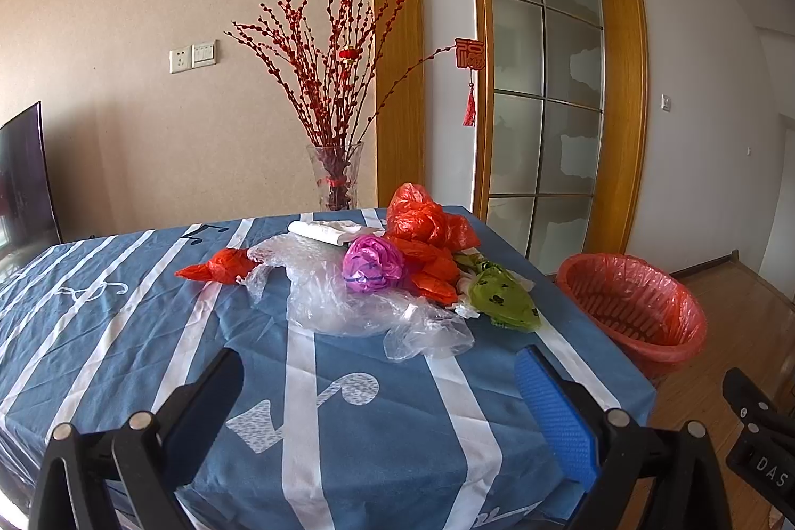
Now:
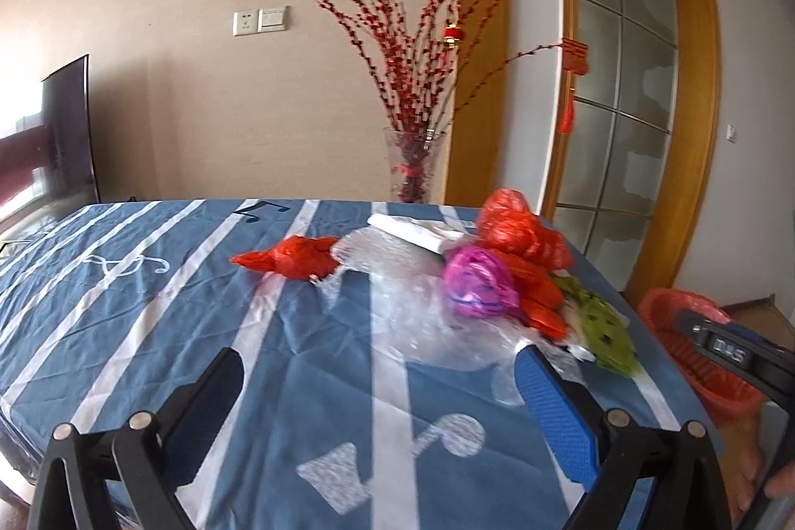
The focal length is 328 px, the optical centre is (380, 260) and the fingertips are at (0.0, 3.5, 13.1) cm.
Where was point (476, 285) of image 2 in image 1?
[362, 264]
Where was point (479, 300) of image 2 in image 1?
[364, 276]
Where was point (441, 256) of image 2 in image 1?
[344, 248]
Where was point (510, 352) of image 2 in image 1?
[400, 319]
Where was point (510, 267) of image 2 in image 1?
[401, 249]
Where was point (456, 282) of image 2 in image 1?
[348, 265]
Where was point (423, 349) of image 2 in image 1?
[320, 321]
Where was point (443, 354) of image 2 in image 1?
[340, 324]
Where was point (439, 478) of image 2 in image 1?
[338, 424]
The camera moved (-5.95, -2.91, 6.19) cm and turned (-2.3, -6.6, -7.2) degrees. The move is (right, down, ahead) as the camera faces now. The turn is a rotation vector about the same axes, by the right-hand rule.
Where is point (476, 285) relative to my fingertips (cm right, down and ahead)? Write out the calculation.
Match in image 1: (362, 264)
Lens distortion: small
Corrected for the turn = (362, 264) rotated by (2.3, 6.6, 7.2) degrees = (400, 251)
Parallax in x = 400 - 476 = -76 px
Pixels from centre = 400 - 380 = 20 px
Depth = (focal length * move right - pixels from centre * move ahead) / parallax = (328 * (-5.95) - 20 * 6.19) / (-76) = (-1951.6 - 123.8) / (-76) = -2075.4 / (-76) = 27.3 cm
Right of the camera ~ 8.2 cm
Down from the camera ~ 2.1 cm
From the fingertips = (right, down, depth) - fingertips = (8.2, 2.1, 27.3) - (0.0, 3.5, 13.1) = (8.2, -1.4, 14.2) cm
Between the fingers? no
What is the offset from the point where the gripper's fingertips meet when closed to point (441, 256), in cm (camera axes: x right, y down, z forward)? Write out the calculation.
Match in image 1: (344, 248)
Lens distortion: small
Corrected for the turn = (344, 248) rotated by (2.3, 6.6, 7.2) degrees = (384, 233)
Parallax in x = 384 - 441 = -57 px
Pixels from centre = 384 - 380 = 4 px
Depth = (focal length * move right - pixels from centre * move ahead) / parallax = (328 * (-5.95) - 4 * 6.19) / (-57) = (-1951.6 - 24.76) / (-57) = -1976.36 / (-57) = 34.7 cm
Right of the camera ~ 6.6 cm
Down from the camera ~ -0.4 cm
From the fingertips = (right, down, depth) - fingertips = (6.6, -0.4, 34.7) - (0.0, 3.5, 13.1) = (6.6, -3.9, 21.6) cm
Between the fingers? no
